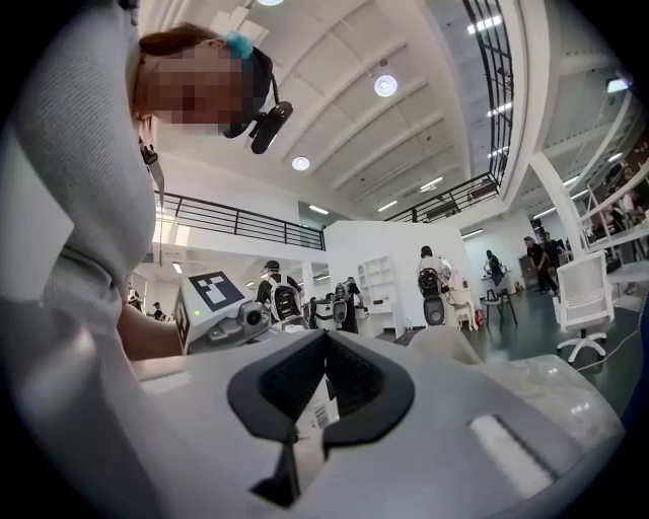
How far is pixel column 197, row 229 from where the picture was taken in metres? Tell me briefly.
2.77 m.

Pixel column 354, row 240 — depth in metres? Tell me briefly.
Its depth is about 4.42 m.

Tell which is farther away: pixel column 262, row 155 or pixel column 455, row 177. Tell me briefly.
Pixel column 455, row 177 is the farther one.

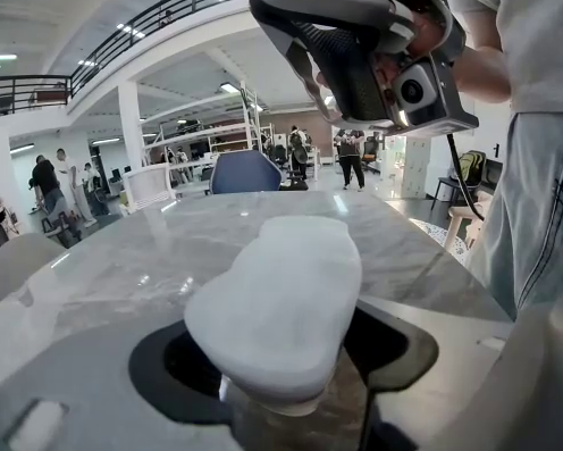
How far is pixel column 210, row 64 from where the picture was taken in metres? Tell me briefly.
2.32 m.

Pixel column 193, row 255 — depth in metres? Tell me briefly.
Its depth is about 0.21 m.

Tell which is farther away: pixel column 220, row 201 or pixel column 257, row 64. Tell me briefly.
Pixel column 257, row 64 is the farther one.

